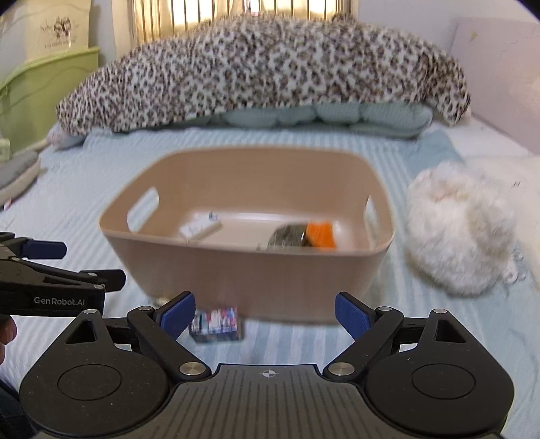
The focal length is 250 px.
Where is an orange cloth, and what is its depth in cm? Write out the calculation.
Location: (321, 234)
Edges: (306, 236), (333, 235)
Span in the image = sqrt((333 - 306)^2 + (236 - 235)^2) = 27 px
Physical span ≈ 3.3 cm
Distance = focal length * physical span / span in the image = 250 * 3.3 / 27 = 30.6 cm
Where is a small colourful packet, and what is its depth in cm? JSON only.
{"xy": [216, 324], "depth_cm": 23.2}
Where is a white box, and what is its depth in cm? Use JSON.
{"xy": [199, 227], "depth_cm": 36.7}
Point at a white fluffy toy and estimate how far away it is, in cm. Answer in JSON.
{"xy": [459, 230], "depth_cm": 24.0}
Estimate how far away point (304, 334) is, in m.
0.25
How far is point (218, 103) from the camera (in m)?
0.68
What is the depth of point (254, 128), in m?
0.74
